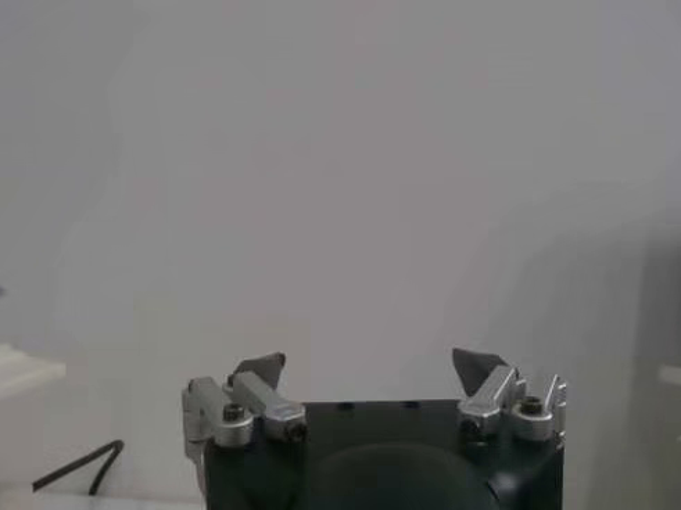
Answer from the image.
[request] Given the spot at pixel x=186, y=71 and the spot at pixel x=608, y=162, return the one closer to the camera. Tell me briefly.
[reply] Looks like the spot at pixel x=186, y=71.
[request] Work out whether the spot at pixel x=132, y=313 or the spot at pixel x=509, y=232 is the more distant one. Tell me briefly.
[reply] The spot at pixel x=509, y=232 is farther.
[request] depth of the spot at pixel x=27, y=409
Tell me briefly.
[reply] Close to 48.2 cm.
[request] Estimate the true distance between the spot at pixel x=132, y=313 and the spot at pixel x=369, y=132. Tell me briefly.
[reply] About 34.2 cm, straight-line.
